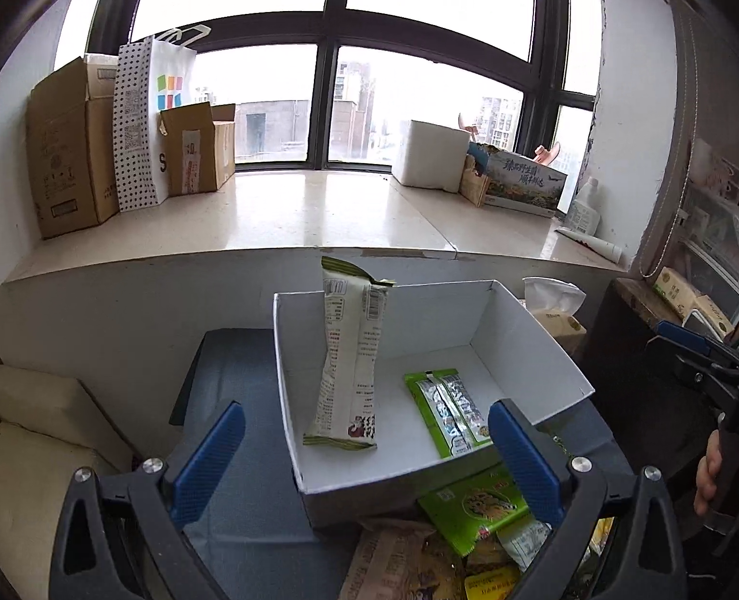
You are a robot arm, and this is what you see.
Tell me if the green snack pack near <447, 411> is beyond 10 centimetres from the camera. Return a boolean. True
Find the distance between the spot at pixel <394, 215> and the camera. Answer in centimetres. 51.4 centimetres.
From the camera's point of view, which is nearer: the spot at pixel <181, 456> or the tissue pack near <552, 305>? The spot at pixel <181, 456>.
What's nearer the camera in this picture, the tall cream snack bag near <348, 363> or the white open box near <533, 339>? The tall cream snack bag.
Distance between the tall cream snack bag near <348, 363> and the spot at pixel <617, 255> please
Answer in centimetres. 72.1 centimetres.
What's the depth of the spot at pixel <617, 255> in this frame in centimetres? 54.4 centimetres.
The spot at pixel <216, 270> vs the spot at pixel <211, 146>, which is nearer the lens? The spot at pixel <216, 270>.
